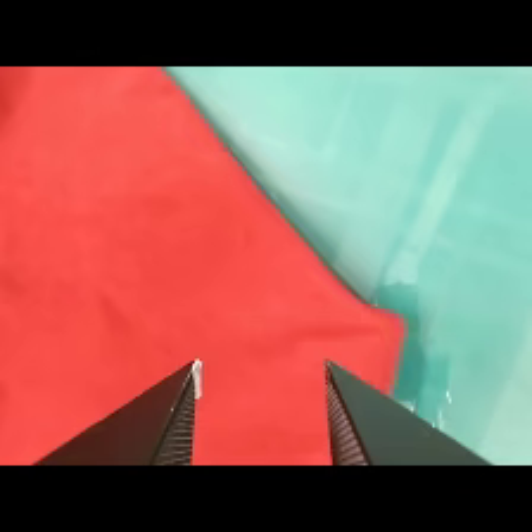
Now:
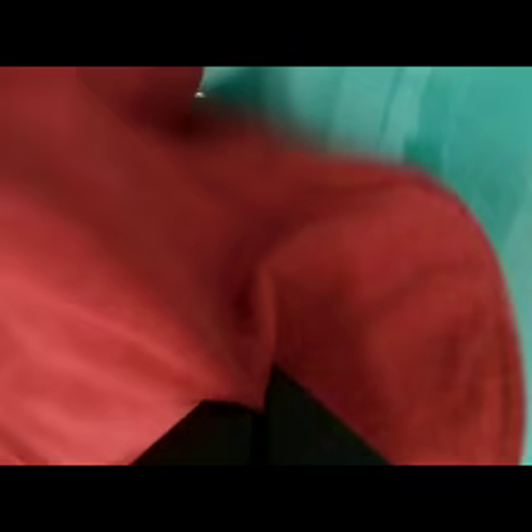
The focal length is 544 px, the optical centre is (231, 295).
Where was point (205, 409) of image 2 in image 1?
on the gripper
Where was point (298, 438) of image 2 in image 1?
on the gripper
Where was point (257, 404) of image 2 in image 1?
on the gripper
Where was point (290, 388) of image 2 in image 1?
on the gripper
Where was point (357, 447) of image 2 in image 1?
on the gripper
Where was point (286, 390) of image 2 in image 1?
on the gripper
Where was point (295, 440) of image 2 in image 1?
on the gripper
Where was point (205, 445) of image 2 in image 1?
on the gripper
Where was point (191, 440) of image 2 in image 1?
on the gripper
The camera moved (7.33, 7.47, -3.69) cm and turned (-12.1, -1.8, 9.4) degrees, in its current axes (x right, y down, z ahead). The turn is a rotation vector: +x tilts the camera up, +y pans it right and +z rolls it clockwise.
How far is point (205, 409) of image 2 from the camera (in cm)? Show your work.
Match in image 1: it moves with the camera, so can't triangulate
Depth by eye ≈ 12.9 cm
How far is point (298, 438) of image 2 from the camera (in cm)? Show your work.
Match in image 1: it moves with the camera, so can't triangulate
Depth by eye ≈ 11.4 cm
